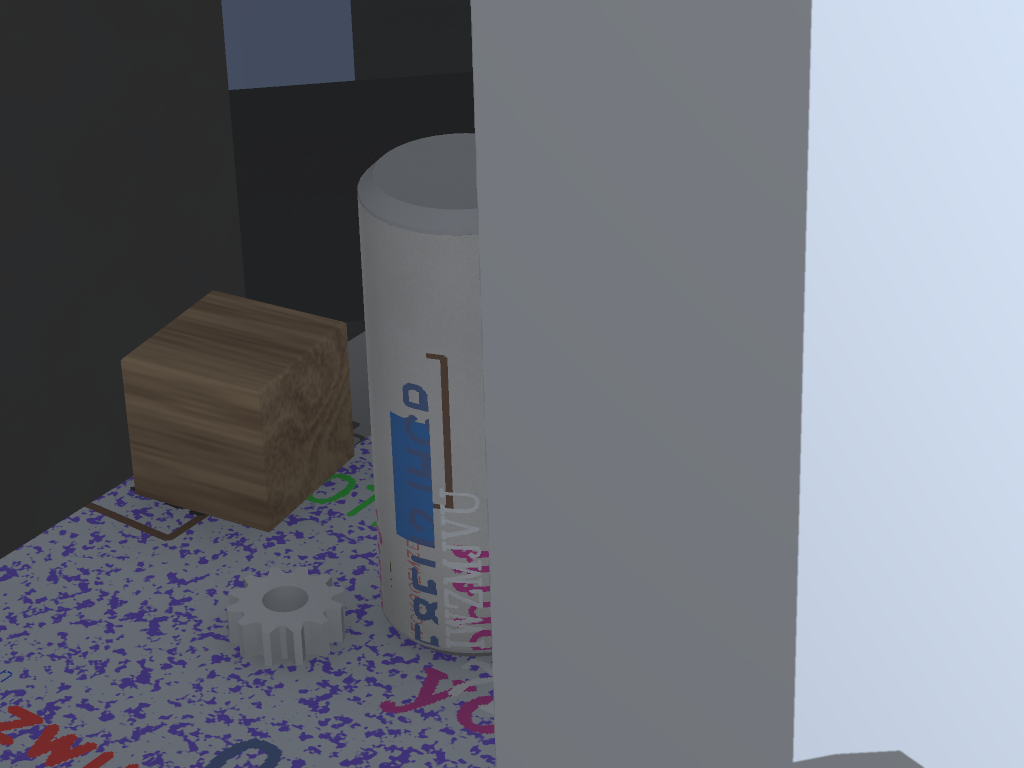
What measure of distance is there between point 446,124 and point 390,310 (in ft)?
4.654

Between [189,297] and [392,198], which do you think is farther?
[189,297]

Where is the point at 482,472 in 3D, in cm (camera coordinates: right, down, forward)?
(-0.8, 2.3, 68.5)

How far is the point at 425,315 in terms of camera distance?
664 millimetres

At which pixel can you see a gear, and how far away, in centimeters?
[286,616], 71.8 centimeters

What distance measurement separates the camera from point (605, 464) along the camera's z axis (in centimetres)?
53.6

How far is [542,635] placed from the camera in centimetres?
56.5

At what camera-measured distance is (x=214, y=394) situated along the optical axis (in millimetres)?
758

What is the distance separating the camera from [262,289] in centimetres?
184.3

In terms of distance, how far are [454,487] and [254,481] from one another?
0.099m

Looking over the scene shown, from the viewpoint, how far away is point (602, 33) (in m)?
0.490

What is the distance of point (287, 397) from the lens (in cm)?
76.5

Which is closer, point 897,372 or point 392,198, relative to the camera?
point 897,372

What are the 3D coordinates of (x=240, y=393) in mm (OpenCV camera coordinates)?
(-77, 3, 753)

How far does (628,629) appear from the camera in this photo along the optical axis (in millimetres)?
554

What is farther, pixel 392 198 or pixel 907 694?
pixel 392 198

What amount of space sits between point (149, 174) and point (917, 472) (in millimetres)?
858

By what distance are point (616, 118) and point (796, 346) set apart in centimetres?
5.5
